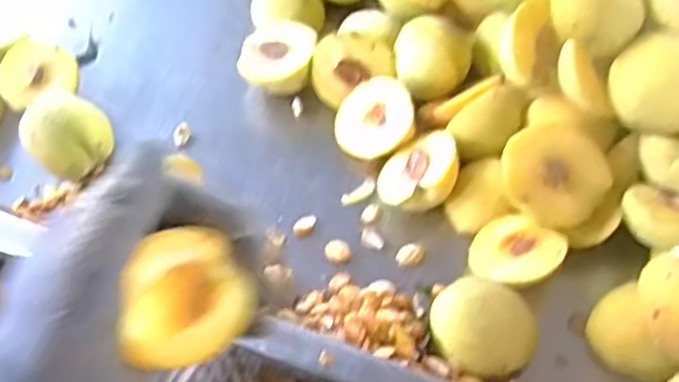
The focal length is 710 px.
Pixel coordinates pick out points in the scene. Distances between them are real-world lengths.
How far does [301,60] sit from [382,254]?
0.540 feet

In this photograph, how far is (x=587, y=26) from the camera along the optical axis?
0.421 m

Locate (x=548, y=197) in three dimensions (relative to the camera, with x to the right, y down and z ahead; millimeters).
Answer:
(130, 4, 447)

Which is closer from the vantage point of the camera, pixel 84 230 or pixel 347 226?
pixel 84 230

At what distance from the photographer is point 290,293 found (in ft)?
1.485

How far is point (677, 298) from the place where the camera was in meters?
0.382

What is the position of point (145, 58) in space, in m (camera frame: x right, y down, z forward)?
(-0.162, -0.111, 0.593)

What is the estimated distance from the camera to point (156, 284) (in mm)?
290

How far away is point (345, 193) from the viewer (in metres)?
0.510

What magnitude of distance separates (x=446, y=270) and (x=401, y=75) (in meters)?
0.152

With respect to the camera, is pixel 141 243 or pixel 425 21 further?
pixel 425 21

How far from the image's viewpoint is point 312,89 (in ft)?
1.804

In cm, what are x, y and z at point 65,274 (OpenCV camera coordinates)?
(-10.2, 3.1, 26.0)

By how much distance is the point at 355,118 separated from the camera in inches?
20.67

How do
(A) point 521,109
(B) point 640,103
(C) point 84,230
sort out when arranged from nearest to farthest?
(C) point 84,230 < (B) point 640,103 < (A) point 521,109

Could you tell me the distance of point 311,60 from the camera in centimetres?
53.6

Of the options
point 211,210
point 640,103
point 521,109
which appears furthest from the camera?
point 521,109

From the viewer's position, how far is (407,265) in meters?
0.469

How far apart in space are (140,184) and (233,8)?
0.383 metres

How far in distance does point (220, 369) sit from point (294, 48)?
0.306 m

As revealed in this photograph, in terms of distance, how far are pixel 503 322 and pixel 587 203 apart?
3.85 inches

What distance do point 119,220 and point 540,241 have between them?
0.896 ft
